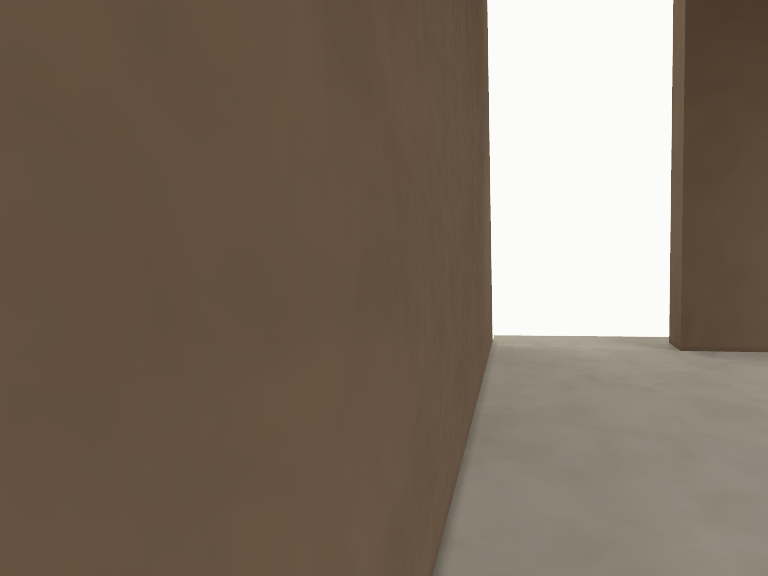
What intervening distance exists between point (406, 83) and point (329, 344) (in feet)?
2.537

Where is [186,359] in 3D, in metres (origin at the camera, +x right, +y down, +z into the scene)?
(-0.152, 0.055, 0.419)

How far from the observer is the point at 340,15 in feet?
2.609

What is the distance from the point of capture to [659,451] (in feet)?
7.811

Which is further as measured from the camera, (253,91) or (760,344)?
(760,344)

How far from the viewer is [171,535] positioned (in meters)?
0.399

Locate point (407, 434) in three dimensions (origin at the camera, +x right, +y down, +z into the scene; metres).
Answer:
(0.053, 0.331, 1.230)

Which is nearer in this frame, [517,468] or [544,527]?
[544,527]

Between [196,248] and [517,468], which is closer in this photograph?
[196,248]

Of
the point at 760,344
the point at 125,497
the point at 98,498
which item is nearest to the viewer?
the point at 98,498

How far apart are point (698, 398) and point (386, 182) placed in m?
2.857

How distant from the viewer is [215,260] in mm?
461

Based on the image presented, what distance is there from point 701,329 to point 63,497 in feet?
15.936

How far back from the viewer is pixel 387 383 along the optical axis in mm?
1051

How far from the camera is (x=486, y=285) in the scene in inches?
166.29

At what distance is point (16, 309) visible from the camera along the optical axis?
0.278m

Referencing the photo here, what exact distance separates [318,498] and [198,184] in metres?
0.434

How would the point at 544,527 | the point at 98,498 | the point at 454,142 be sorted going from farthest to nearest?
the point at 454,142 > the point at 544,527 > the point at 98,498

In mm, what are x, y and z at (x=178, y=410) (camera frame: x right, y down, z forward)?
(-154, 92, 409)

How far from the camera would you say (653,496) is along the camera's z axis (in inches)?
77.79

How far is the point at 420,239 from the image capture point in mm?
1420

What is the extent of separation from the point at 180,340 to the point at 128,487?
10.7 cm

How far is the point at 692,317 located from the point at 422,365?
12.296 feet
